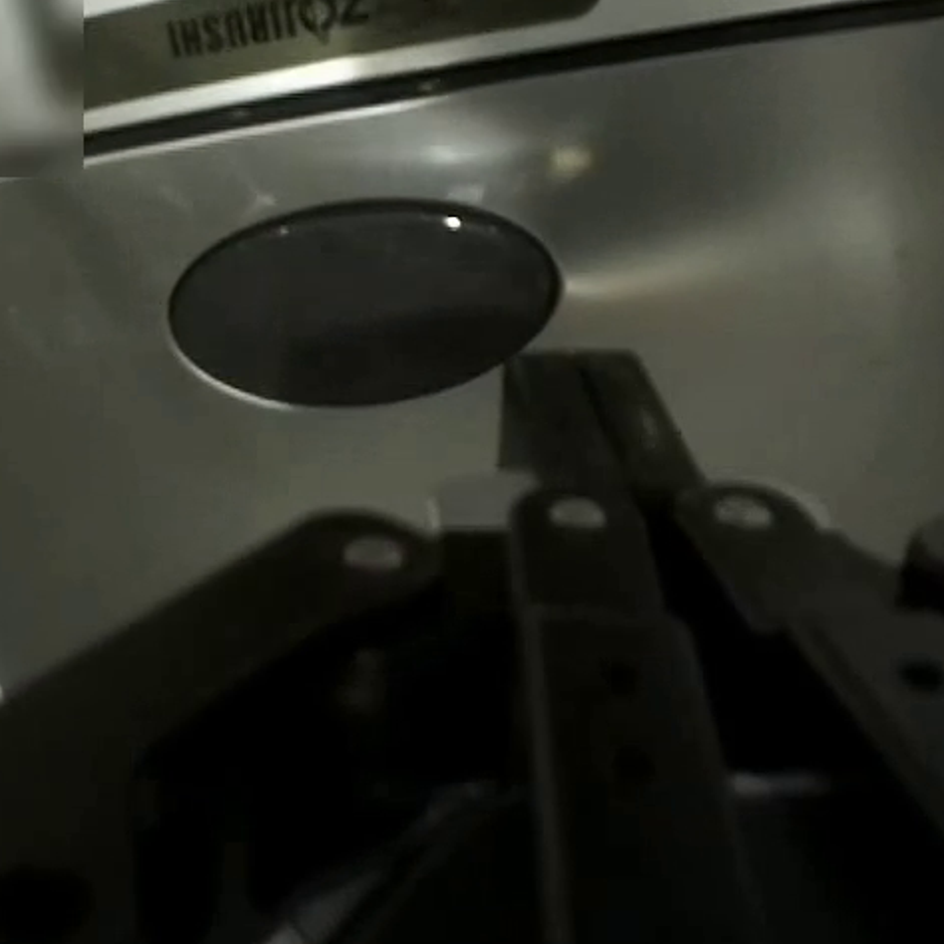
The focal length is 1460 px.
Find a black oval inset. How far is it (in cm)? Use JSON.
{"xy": [355, 305], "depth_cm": 21.7}
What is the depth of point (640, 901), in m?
0.075
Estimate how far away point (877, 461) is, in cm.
22.3
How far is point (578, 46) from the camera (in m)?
0.201
